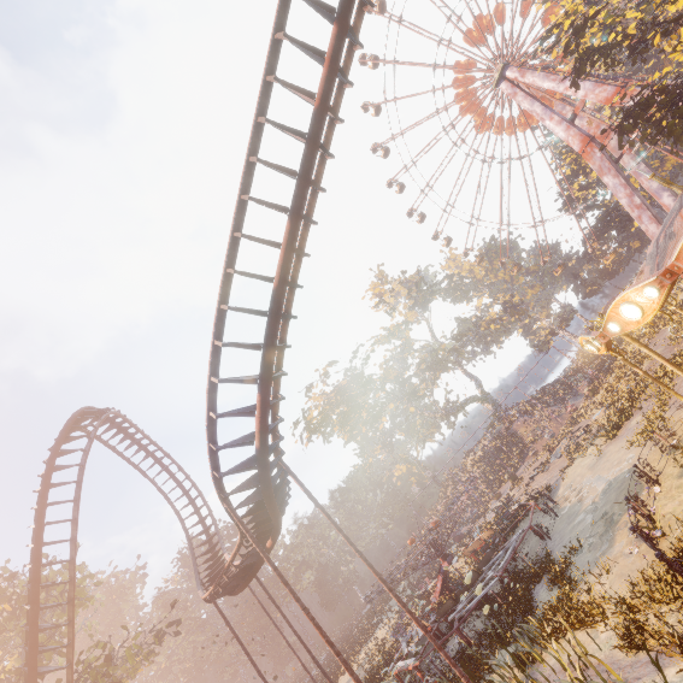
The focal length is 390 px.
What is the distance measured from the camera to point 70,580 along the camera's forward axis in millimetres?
18445

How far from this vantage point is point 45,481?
19.3 m

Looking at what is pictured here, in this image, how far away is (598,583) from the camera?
1170 centimetres

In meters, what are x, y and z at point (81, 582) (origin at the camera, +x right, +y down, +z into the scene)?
(-15.47, 14.39, 23.27)

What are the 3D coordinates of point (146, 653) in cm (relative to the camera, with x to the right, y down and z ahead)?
(-1262, 2026, 2516)

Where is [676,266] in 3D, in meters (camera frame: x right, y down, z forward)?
(5.41, -1.20, 6.09)

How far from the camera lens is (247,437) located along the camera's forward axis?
429 inches

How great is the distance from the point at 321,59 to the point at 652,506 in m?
16.4

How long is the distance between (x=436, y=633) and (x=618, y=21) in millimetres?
37417

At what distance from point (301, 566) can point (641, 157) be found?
2955 inches

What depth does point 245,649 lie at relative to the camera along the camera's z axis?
17388 mm

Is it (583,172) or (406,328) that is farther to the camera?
(406,328)

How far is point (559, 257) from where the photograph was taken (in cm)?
7635

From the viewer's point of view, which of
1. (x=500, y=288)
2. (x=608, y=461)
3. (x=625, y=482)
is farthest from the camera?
(x=500, y=288)

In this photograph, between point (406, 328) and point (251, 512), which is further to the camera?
point (406, 328)

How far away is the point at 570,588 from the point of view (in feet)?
41.9

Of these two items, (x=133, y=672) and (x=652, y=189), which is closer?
(x=133, y=672)

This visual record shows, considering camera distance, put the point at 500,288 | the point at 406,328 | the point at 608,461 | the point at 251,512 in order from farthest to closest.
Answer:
the point at 500,288 > the point at 406,328 > the point at 608,461 > the point at 251,512

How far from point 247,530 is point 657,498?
13.3m

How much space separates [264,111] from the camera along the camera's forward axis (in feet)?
30.8

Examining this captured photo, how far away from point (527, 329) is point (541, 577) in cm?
6798

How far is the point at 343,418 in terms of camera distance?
5048 centimetres

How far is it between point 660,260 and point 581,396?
46.1m
